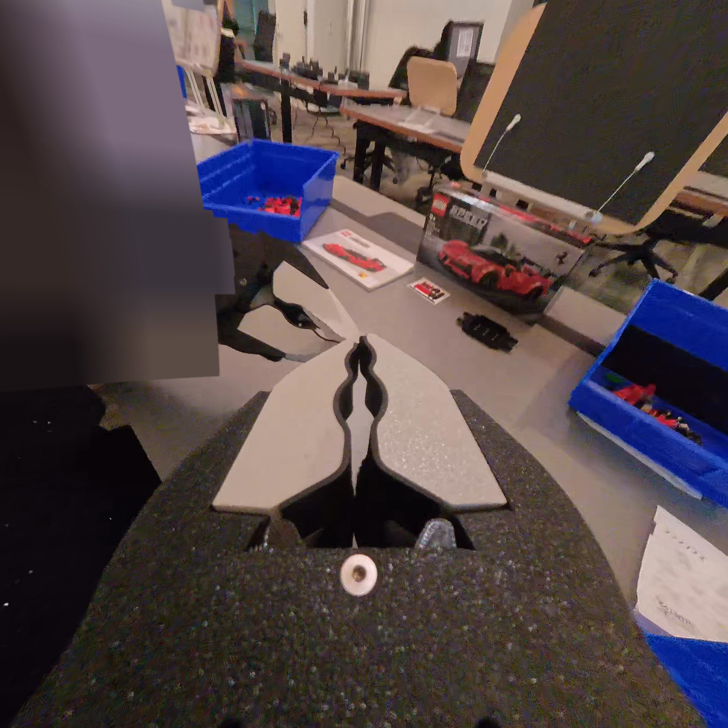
Compare pixel (x=272, y=277) with pixel (x=516, y=146): which one is closer to the camera?
Answer: Pixel (x=272, y=277).
Could you figure out which of pixel (x=707, y=625) and pixel (x=443, y=416) is farther away?
Answer: Pixel (x=707, y=625).
Pixel (x=200, y=419) and pixel (x=636, y=291): which of them is farther from the lens?
Answer: Pixel (x=636, y=291).
What depth would a depth sensor at the camera report for pixel (x=326, y=402)?
Answer: Approx. 91 mm.
